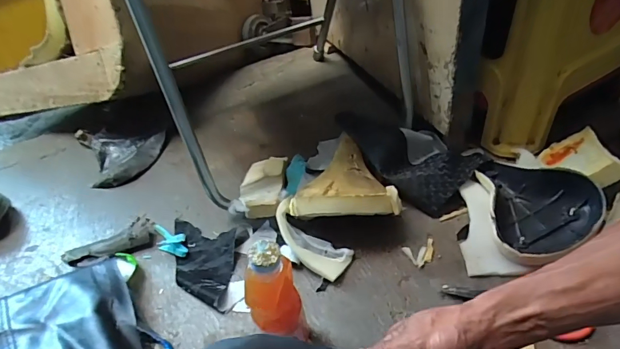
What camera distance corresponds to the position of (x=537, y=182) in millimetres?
690

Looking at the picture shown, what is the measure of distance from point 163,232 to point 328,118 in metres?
0.42

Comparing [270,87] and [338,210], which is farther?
[270,87]

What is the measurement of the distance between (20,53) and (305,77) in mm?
972

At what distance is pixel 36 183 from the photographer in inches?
35.14

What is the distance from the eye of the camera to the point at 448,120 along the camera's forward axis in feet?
2.46

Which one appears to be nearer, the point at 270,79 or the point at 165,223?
the point at 165,223

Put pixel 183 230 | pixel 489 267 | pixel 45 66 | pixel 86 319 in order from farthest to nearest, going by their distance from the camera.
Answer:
pixel 45 66, pixel 183 230, pixel 489 267, pixel 86 319

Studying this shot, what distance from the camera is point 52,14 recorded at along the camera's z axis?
0.85m

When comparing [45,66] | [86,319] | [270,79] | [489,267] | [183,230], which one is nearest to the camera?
[86,319]

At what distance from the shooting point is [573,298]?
1.214 ft

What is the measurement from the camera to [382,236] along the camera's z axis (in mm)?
717

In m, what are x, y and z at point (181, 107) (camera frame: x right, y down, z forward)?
(-0.201, -0.105, 0.651)

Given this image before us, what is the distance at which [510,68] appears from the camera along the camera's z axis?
0.73 metres

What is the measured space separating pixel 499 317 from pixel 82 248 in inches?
26.55

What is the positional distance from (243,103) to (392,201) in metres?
0.51

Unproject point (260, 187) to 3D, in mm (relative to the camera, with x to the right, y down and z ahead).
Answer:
(-90, 23, 755)

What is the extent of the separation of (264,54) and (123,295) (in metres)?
0.77

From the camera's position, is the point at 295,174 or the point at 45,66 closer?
the point at 295,174

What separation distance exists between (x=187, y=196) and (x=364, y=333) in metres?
0.44

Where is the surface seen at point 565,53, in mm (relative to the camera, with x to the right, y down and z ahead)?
(429, -203, 695)

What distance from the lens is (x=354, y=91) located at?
39.28 inches

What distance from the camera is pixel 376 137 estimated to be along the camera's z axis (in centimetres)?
77.8
